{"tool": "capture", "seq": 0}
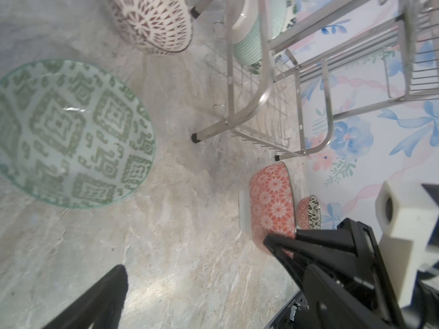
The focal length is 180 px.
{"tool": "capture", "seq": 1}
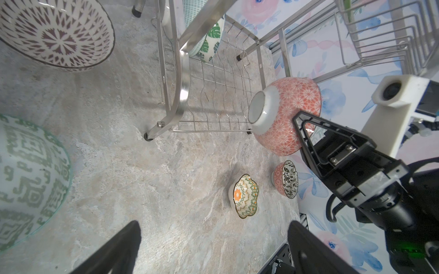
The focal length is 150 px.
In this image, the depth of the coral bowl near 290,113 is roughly 19.4 cm.
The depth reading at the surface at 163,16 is 22.7 cm.
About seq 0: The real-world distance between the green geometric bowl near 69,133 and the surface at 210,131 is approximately 17.2 cm.
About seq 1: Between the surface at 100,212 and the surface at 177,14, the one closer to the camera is the surface at 177,14.
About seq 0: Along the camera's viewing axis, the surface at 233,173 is 39.0 cm out.
